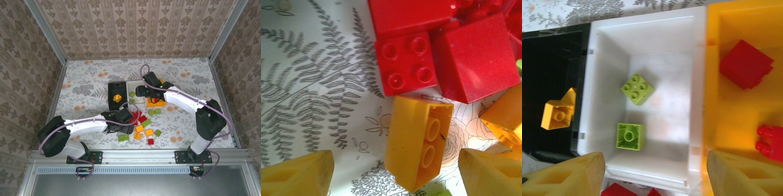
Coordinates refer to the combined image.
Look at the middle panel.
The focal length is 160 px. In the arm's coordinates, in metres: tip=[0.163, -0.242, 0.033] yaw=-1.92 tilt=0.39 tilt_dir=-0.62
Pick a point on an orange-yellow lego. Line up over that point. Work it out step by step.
Orange-yellow lego: at (418, 143)
Going straight down, the gripper lands at: (395, 156)
Offset right in the image ≈ 0.011 m
Offset up in the image ≈ 0.011 m
Image right, in the arm's axes = (cos(yaw), sin(yaw)) = (cos(-1.92), sin(-1.92)) = (-0.342, -0.940)
Image up, in the arm's axes = (-sin(yaw), cos(yaw)) = (0.940, -0.342)
Move = offset right · image right + offset up · image up = 0.011 · (-0.342, -0.940) + 0.011 · (0.940, -0.342) = (0.007, -0.014) m
New position = tip + move = (0.163, -0.242) + (0.007, -0.014) = (0.170, -0.256) m
Distance to move = √(0.007² + (-0.014)²) = 0.016 m
Lined up to begin with (within 0.02 m)? 0.016 < 0.02, so yes
